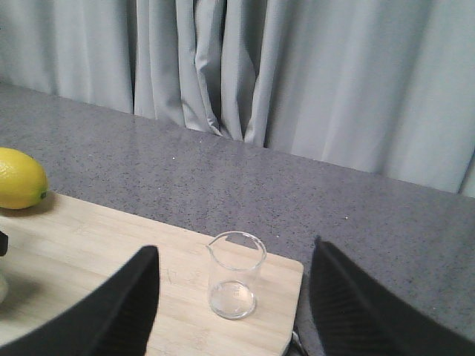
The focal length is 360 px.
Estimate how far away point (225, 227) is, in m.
0.462
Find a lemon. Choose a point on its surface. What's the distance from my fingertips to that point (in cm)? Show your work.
Where the fingertips would meet: pixel (242, 268), depth ~ 11.7 cm
Lemon: pixel (24, 181), depth ~ 38.8 cm
Ahead = object depth - fingertip depth = 38.8 - 11.7 = 27.1 cm
Right of the fingertips ~ -22.9 cm
Down from the fingertips ~ -2.0 cm
Total distance = sqrt(ahead**2 + right**2 + down**2) = sqrt(27.1**2 + (-22.9)**2 + (-2.0)**2) = 35.5 cm
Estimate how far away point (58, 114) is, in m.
0.715
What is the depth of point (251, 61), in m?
0.646
